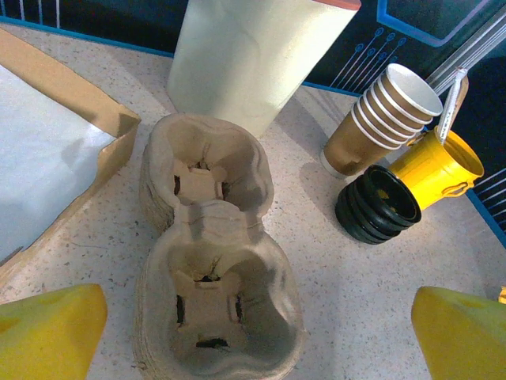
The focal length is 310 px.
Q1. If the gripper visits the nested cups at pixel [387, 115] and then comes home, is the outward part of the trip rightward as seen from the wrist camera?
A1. yes

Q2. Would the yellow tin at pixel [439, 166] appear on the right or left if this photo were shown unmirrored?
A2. right

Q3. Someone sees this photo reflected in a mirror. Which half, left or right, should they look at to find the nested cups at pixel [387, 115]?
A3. left

